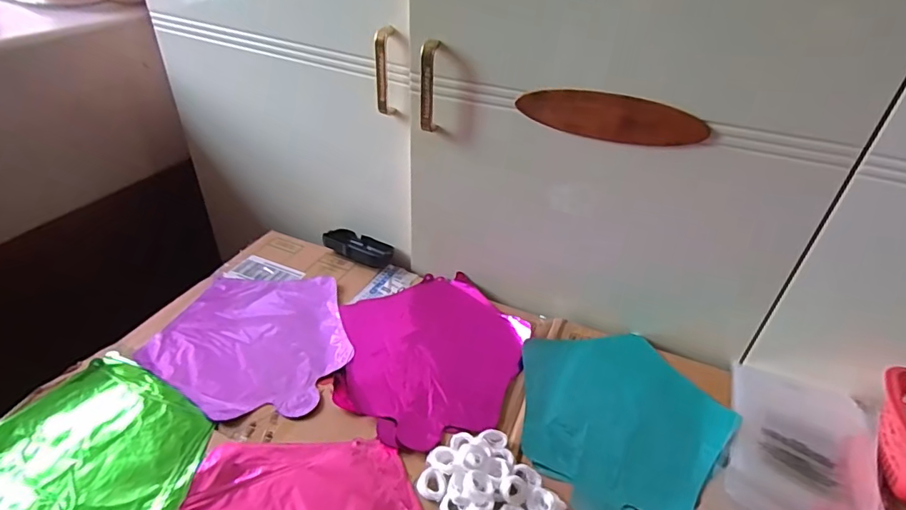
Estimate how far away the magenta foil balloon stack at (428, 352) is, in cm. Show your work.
Endpoints: (335, 374), (518, 373)
True size ≈ 22.0 cm
Size in pixels = sqrt((518 - 335)^2 + (374 - 373)^2) = 183 px
Focal length ≈ 500 px
Depth = focal length * true size / size in pixels = 500 * 22.0 / 183 = 60.1 cm
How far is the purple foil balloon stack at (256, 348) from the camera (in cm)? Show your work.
Endpoints: (133, 355), (353, 353)
True size ≈ 26.4 cm
Size in pixels = sqrt((353 - 133)^2 + (355 - 353)^2) = 220 px
Depth = focal length * true size / size in pixels = 500 * 26.4 / 220 = 60.0 cm
